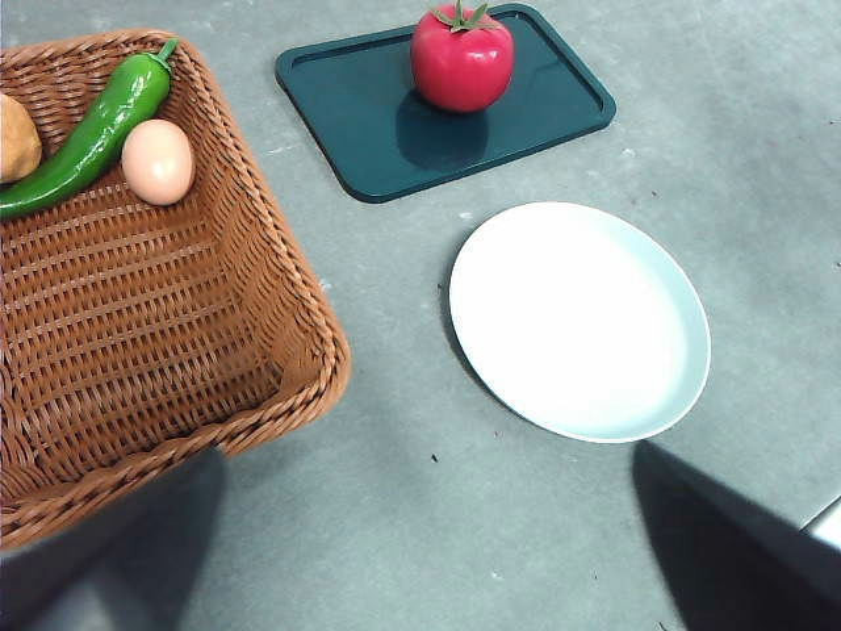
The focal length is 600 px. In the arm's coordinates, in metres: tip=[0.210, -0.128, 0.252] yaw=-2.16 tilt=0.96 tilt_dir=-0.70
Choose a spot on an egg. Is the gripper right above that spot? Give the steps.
Egg: pixel (159, 164)
Where the gripper would land: (370, 618)
Gap right in the image ≈ -0.145 m
Gap up in the image ≈ 0.241 m
Image right, in the arm's axes = (cos(yaw), sin(yaw)) = (cos(-2.16), sin(-2.16)) = (-0.556, -0.831)
Image up, in the arm's axes = (-sin(yaw), cos(yaw)) = (0.831, -0.556)
Move = gap right · image right + gap up · image up = -0.145 · (-0.556, -0.831) + 0.241 · (0.831, -0.556) = (0.281, -0.014) m
Goal = tip + move = (0.210, -0.128) + (0.281, -0.014) = (0.491, -0.142) m
Distance to move = √(0.281² + (-0.014)²) = 0.281 m
Lined up (within 0.02 m)? 0.281 ≥ 0.02, so no
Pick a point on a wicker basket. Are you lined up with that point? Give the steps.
Wicker basket: pixel (171, 331)
Where the gripper would land: (370, 618)
Gap right in the image ≈ -0.129 m
Gap up in the image ≈ 0.151 m
Image right, in the arm's axes = (cos(yaw), sin(yaw)) = (cos(-2.16), sin(-2.16)) = (-0.556, -0.831)
Image up, in the arm's axes = (-sin(yaw), cos(yaw)) = (0.831, -0.556)
Move = gap right · image right + gap up · image up = -0.129 · (-0.556, -0.831) + 0.151 · (0.831, -0.556) = (0.197, 0.023) m
Goal = tip + move = (0.210, -0.128) + (0.197, 0.023) = (0.407, -0.105) m
Distance to move = √(0.197² + 0.023²) = 0.198 m
Lined up (within 0.02 m)? 0.198 ≥ 0.02, so no
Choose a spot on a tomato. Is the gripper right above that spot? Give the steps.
Tomato: pixel (463, 55)
Where the gripper would land: (370, 618)
Gap right in the image ≈ 0.047 m
Gap up in the image ≈ 0.372 m
Image right, in the arm's axes = (cos(yaw), sin(yaw)) = (cos(-2.16), sin(-2.16)) = (-0.556, -0.831)
Image up, in the arm's axes = (-sin(yaw), cos(yaw)) = (0.831, -0.556)
Move = gap right · image right + gap up · image up = 0.047 · (-0.556, -0.831) + 0.372 · (0.831, -0.556) = (0.283, -0.246) m
Goal = tip + move = (0.210, -0.128) + (0.283, -0.246) = (0.493, -0.374) m
Distance to move = √(0.283² + (-0.246)²) = 0.375 m
Lined up (within 0.02 m)? 0.375 ≥ 0.02, so no
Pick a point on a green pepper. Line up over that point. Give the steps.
Green pepper: pixel (133, 95)
Where the gripper would land: (370, 618)
Gap right in the image ≈ -0.167 m
Gap up in the image ≈ 0.284 m
Image right, in the arm's axes = (cos(yaw), sin(yaw)) = (cos(-2.16), sin(-2.16)) = (-0.556, -0.831)
Image up, in the arm's axes = (-sin(yaw), cos(yaw)) = (0.831, -0.556)
Move = gap right · image right + gap up · image up = -0.167 · (-0.556, -0.831) + 0.284 · (0.831, -0.556) = (0.329, -0.019) m
Goal = tip + move = (0.210, -0.128) + (0.329, -0.019) = (0.539, -0.147) m
Distance to move = √(0.329² + (-0.019)²) = 0.330 m
Lined up before the move (within 0.02 m)? 0.330 ≥ 0.02, so no
